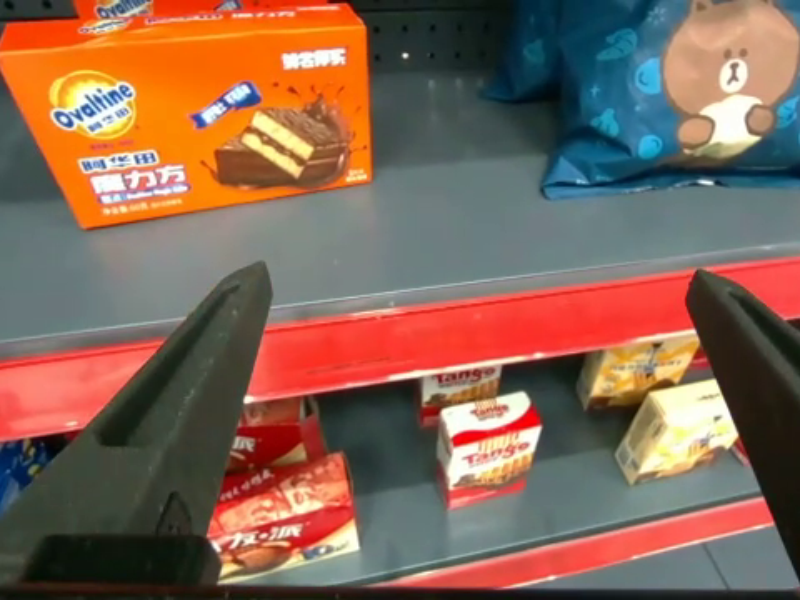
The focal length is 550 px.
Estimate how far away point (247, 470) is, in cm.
62.2
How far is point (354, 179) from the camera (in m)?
0.38
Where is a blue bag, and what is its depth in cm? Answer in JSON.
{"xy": [689, 84], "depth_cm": 33.1}
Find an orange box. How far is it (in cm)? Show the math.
Pixel: (187, 109)
Edges: (28, 124), (366, 68)
Size in the image = sqrt((366 - 28)**2 + (124 - 68)**2) = 343 px
Actual size ~ 17.9 cm
Depth = focal length * actual size / size in the image = 550 * 17.9 / 343 = 28.7 cm
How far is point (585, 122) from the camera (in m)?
0.35
